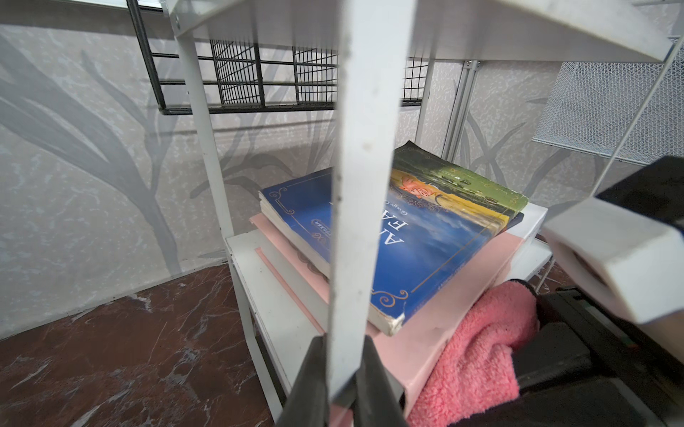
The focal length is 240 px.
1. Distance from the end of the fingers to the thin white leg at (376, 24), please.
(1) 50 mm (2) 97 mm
2
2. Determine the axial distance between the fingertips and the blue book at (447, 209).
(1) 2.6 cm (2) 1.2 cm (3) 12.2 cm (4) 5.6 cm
3
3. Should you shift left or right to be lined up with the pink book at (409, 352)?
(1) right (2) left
1
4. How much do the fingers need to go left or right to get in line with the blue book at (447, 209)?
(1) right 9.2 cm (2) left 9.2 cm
1
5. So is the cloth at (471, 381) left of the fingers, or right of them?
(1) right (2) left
1
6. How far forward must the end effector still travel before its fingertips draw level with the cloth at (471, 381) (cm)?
0.8 cm
